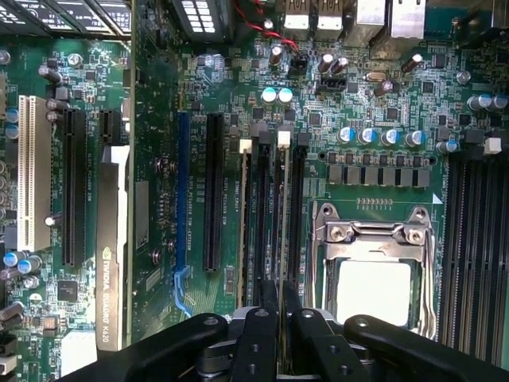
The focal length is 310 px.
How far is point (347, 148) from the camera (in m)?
0.18
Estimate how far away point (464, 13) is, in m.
0.17
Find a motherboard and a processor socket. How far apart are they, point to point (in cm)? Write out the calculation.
Motherboard: at (160, 200), depth ≈ 14.7 cm
Processor socket: at (374, 271), depth ≈ 18.2 cm
Gap in the image plane ≈ 12.2 cm
Depth gap = 18.2 - 14.7 = 3.5 cm
Distance = √(gap in the image plane² + depth gap²) = √(12.2² + 3.5²) = 12.7 cm
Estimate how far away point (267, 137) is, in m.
0.17
